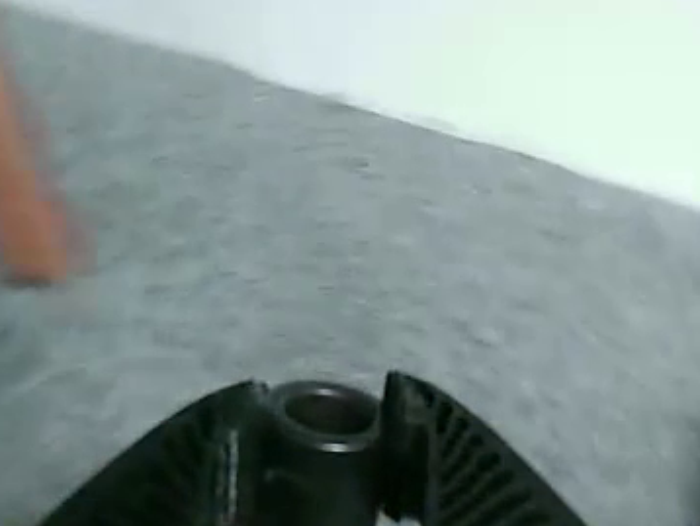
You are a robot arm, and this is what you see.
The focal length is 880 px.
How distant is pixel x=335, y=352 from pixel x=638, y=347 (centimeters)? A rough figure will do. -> 12
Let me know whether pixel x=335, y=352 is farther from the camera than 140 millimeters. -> yes
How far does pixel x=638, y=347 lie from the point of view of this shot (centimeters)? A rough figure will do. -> 35
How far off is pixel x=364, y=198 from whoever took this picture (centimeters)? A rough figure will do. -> 42
